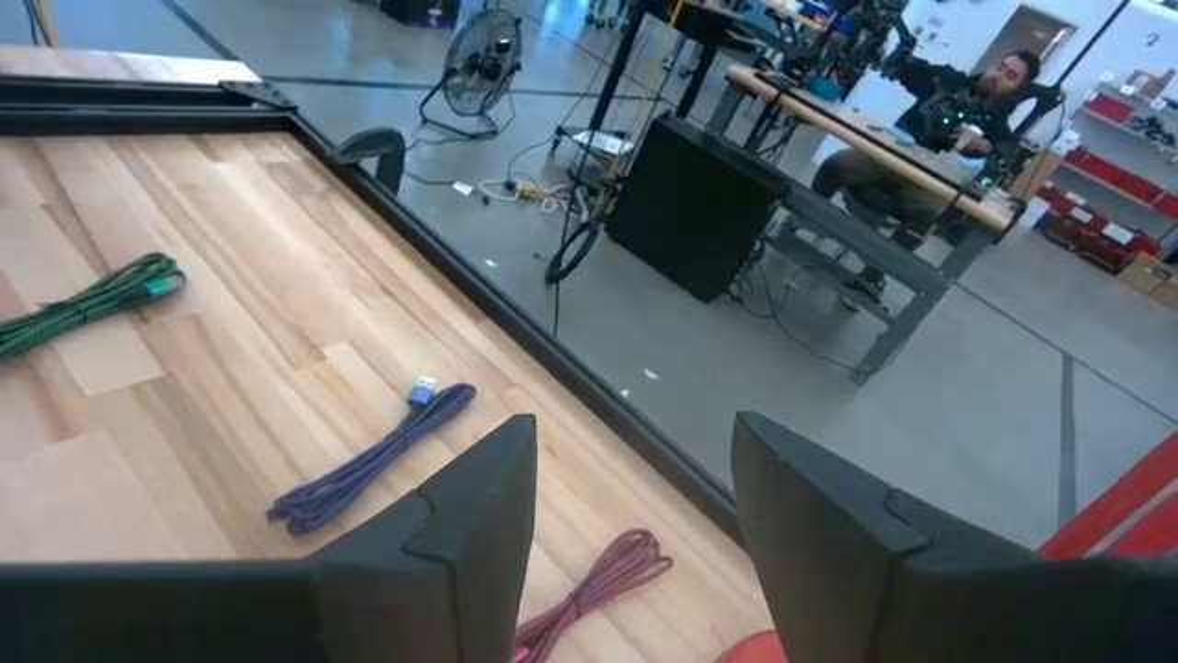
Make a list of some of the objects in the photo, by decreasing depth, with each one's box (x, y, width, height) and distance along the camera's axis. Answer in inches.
cardboard box: [1117, 254, 61, 41]; 206.5 in
red plastic bin: [1130, 230, 31, 26]; 202.4 in
red plastic bin: [1082, 155, 46, 31]; 195.8 in
red plastic bin: [1117, 171, 46, 32]; 192.8 in
black fan: [420, 7, 101, 131]; 123.9 in
wooden workbench: [725, 64, 289, 168]; 89.2 in
wooden workbench: [0, 48, 769, 615]; 17.9 in
green cable: [0, 252, 186, 109]; 16.8 in
red cable: [514, 529, 160, 134]; 15.9 in
blue usb cable: [267, 378, 210, 156]; 13.4 in

